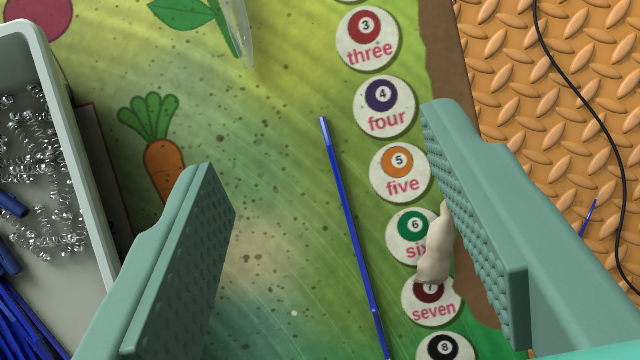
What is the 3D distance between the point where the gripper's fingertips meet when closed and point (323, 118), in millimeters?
40

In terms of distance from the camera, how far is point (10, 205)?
196mm

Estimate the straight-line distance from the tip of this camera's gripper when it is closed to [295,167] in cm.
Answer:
4.4

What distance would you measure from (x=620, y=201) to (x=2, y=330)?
0.537 metres

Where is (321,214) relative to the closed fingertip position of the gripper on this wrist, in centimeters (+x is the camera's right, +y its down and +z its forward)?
(0.0, 2.4, 4.5)

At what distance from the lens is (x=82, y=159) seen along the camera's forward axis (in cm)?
17.0

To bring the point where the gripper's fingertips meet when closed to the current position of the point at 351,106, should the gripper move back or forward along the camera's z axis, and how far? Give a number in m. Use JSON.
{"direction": "forward", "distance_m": 0.037}

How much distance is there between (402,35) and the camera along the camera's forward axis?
177mm

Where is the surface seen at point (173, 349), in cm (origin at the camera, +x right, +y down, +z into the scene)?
(-3.0, 3.5, 9.1)

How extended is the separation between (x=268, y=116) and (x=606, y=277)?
14.4 centimetres

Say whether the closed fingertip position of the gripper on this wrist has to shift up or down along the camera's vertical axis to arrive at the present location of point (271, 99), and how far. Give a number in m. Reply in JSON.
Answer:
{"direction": "up", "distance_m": 0.025}

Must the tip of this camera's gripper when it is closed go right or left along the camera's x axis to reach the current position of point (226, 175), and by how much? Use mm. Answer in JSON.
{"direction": "left", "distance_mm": 41}

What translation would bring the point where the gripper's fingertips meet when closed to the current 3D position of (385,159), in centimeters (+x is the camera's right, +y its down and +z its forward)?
(2.7, 0.0, 3.8)

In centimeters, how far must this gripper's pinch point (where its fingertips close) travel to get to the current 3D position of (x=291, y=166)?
4.5

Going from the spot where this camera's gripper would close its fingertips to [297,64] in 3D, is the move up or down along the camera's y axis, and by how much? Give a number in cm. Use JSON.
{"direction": "up", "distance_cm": 3.9}

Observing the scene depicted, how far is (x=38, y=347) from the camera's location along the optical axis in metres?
0.205

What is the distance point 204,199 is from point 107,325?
47mm

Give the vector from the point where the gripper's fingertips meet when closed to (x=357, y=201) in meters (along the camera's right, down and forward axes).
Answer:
(0.016, 0.018, 0.042)

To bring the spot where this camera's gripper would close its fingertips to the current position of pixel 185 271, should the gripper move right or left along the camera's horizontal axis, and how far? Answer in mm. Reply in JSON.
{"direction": "left", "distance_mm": 32}

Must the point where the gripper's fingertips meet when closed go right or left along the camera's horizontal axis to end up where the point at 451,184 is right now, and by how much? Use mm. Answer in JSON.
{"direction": "right", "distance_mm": 30}
